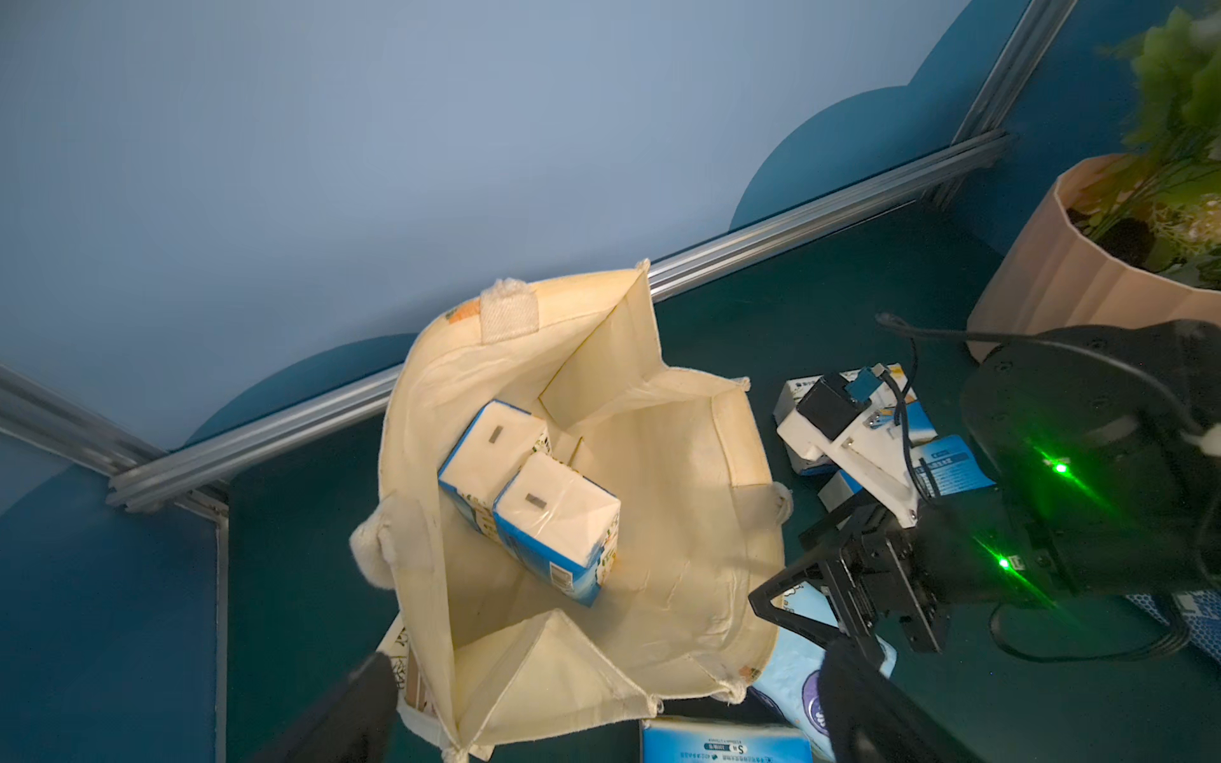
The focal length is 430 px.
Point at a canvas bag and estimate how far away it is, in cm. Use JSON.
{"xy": [660, 528], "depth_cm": 41.6}
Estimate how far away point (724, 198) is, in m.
0.573
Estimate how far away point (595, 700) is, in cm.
21.0
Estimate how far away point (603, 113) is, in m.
0.422
